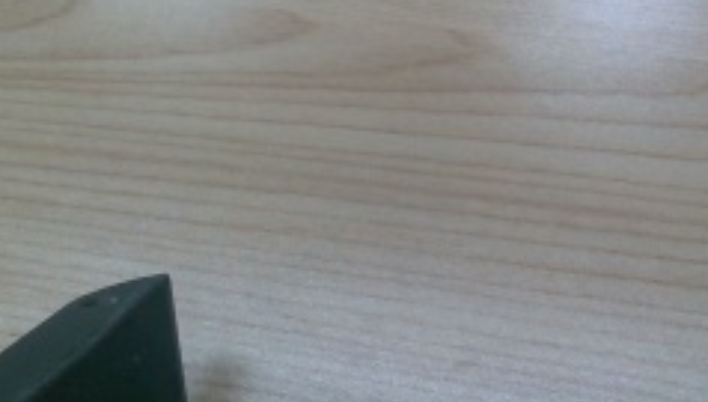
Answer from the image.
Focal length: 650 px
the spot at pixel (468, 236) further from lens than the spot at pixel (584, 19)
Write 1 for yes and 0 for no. 0
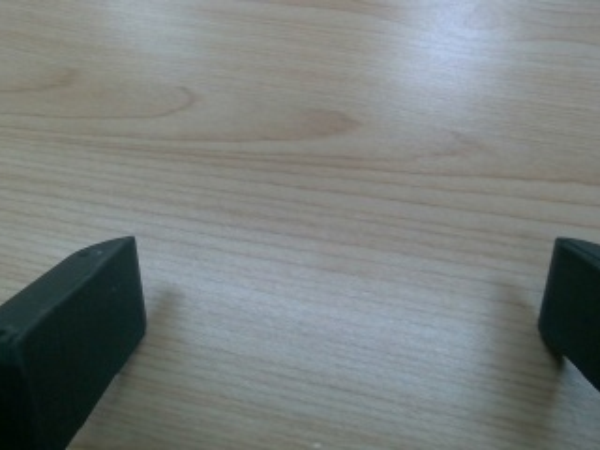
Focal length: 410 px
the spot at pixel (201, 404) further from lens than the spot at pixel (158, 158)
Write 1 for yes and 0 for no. 0
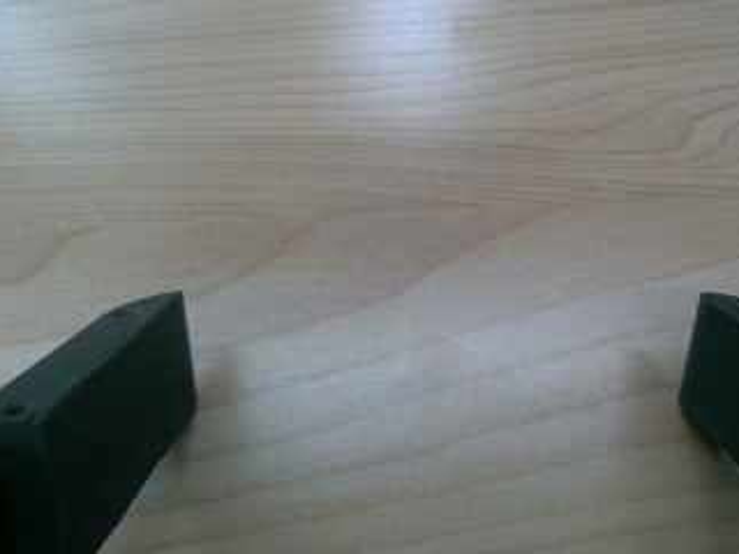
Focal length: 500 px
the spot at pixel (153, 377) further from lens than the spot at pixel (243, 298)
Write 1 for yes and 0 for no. 0
